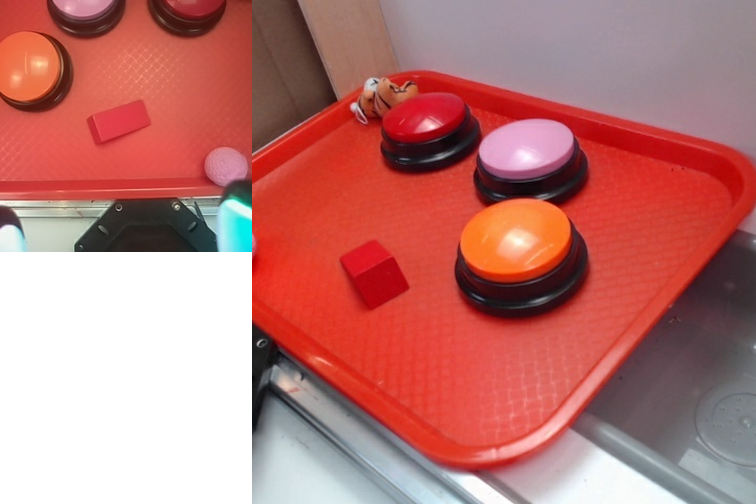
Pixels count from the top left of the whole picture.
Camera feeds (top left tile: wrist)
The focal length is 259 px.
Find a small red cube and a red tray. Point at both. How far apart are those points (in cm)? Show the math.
Small red cube: at (118, 121), depth: about 29.2 cm
Red tray: at (144, 181), depth: about 29.2 cm
Offset in the image plane: about 7.4 cm
Depth offset = 29.2 - 29.2 = 0.0 cm
Total distance = sqrt(offset in the image plane^2 + depth offset^2) = sqrt(7.4^2 + 0.0^2) = 7.4 cm
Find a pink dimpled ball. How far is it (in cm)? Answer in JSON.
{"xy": [226, 165], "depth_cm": 27.1}
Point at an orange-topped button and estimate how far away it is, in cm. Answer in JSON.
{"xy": [30, 69], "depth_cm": 26.1}
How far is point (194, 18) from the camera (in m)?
0.282
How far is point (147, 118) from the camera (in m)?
0.296
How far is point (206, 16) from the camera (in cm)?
28.2
